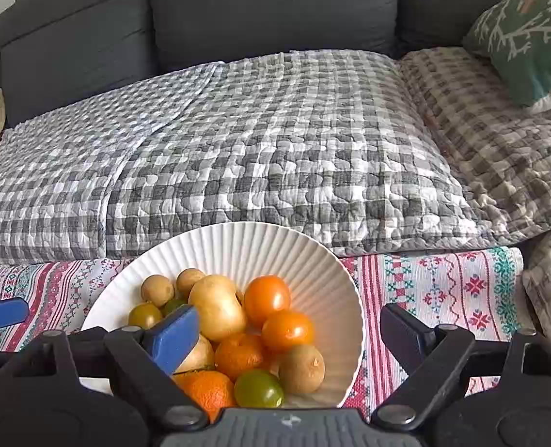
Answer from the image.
<question>How far is the plate @ (292, 250) from me, looking through this camera in centimeters? Number only.</question>
<answer>27.4</answer>
<question>I want to know how far point (243, 276) is from point (310, 253). Measure in centimeters. Number only.</question>
<answer>5.7</answer>
<question>What distance is point (314, 254) from the camera at in centimeters? Number only.</question>
<answer>26.2</answer>
